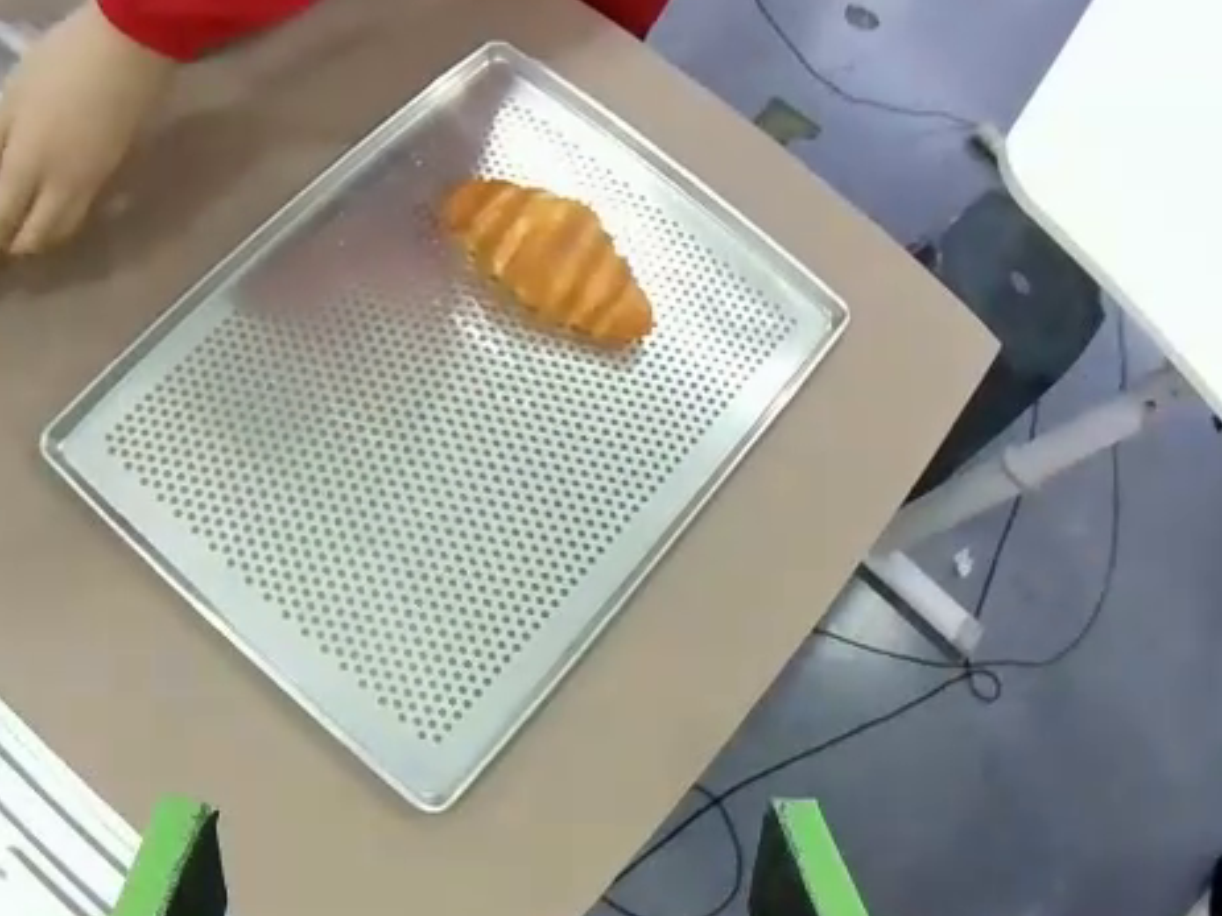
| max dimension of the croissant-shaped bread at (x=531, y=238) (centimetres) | 14.0 |
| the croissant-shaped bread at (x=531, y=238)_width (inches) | 2.6 |
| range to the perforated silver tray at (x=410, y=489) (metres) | 0.529 |
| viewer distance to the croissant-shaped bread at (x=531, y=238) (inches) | 20.6 |
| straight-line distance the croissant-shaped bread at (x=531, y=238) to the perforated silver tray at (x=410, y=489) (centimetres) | 15.8 |
